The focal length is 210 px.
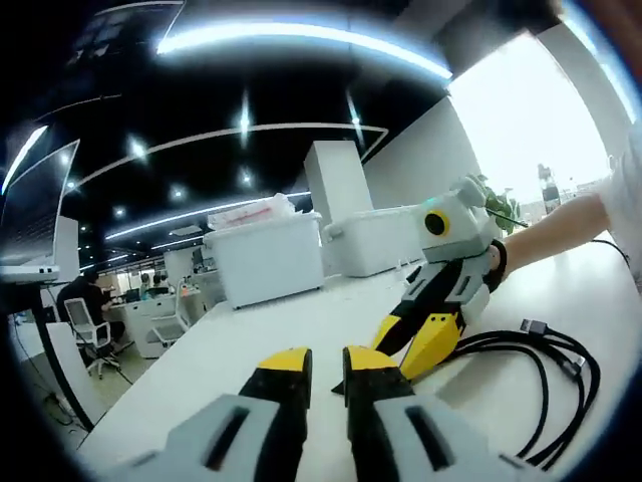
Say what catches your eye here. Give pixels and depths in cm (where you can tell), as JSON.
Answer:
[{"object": "black data cable", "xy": [545, 385]}, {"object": "white table", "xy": [251, 331], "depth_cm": 40.5}, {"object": "potted plant", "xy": [497, 206], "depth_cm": 72.5}]

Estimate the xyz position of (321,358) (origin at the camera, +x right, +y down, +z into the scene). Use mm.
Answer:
(-9, 147, 243)

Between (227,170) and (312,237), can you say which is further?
(227,170)

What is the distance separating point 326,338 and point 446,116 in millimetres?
3233

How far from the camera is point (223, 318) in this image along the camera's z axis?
0.559 metres

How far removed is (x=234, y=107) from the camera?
2163mm

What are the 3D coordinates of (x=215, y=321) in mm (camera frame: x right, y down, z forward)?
(-336, 229, 533)

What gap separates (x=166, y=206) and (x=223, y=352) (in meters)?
5.423

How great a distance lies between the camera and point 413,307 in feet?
0.578

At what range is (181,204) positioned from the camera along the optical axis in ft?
13.813

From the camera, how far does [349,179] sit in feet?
10.357

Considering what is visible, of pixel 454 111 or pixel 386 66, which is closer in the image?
pixel 386 66

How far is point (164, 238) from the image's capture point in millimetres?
5001

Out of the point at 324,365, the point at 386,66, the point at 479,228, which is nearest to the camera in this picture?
the point at 479,228

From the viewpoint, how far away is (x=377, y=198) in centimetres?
438.4

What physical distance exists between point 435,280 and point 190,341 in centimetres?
49.0

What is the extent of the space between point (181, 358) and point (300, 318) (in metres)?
0.273

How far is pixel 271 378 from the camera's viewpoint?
2.70 inches
